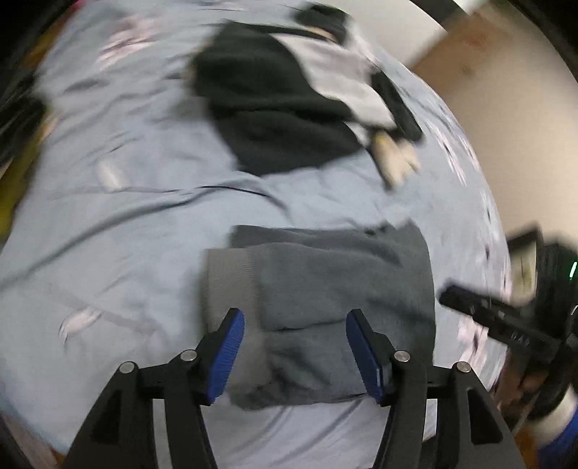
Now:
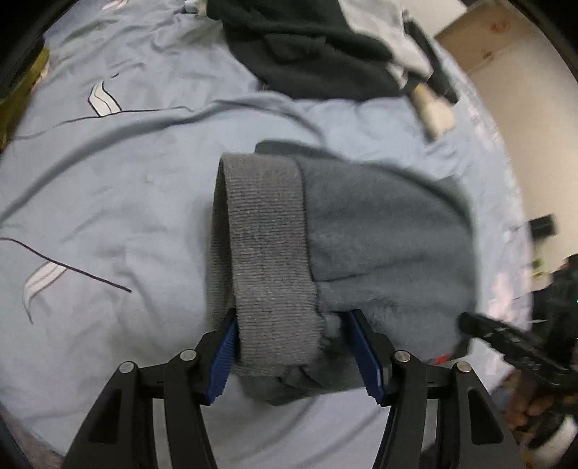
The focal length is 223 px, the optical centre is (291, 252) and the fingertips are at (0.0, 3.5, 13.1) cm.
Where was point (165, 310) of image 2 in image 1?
[174, 344]
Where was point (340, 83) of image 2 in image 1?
[306, 152]
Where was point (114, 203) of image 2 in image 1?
[132, 269]
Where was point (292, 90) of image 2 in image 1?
[263, 164]
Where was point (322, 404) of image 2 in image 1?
[292, 413]
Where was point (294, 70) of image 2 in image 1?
[266, 145]
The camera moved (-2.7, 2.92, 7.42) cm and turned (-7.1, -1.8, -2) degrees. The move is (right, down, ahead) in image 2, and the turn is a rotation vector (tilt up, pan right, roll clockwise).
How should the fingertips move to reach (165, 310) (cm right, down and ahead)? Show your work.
Same point in image 1: (174, 344)
Lens distortion: too large to triangulate
Depth by eye ≈ 14.1 cm
Right of the camera ≈ -9.3 cm
Down from the camera ≈ 4.2 cm
From the fingertips = (right, down, depth) − fingertips = (-9.3, 4.2, 14.1) − (0.0, 3.5, 13.1) = (-9.3, 0.7, 1.0) cm
Between the fingers? no
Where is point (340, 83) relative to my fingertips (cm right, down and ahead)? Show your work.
Same point in image 1: (306, 152)
Lens distortion: too large to triangulate
Depth by eye ≈ 20.6 cm
Right of the camera ≈ 5.9 cm
Down from the camera ≈ -20.3 cm
From the fingertips = (right, down, depth) − fingertips = (5.9, -20.3, 20.6) − (0.0, 3.5, 13.1) = (5.9, -23.8, 7.5) cm
Between the fingers? no
